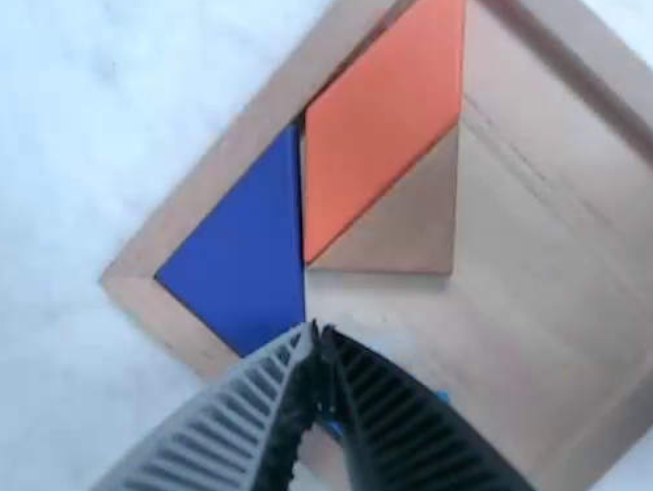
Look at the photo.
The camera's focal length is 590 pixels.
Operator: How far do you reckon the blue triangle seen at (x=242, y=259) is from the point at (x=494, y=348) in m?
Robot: It comes to 0.065 m.
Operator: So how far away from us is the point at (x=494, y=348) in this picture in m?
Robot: About 0.144 m from the camera.
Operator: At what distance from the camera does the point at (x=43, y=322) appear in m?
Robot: It's 0.156 m away.
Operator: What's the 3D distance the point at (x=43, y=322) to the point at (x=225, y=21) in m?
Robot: approx 0.089 m
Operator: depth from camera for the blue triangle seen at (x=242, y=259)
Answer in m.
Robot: 0.142 m.
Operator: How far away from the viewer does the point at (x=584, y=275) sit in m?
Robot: Its depth is about 0.139 m.
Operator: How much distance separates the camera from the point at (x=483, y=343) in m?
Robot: About 0.144 m from the camera.
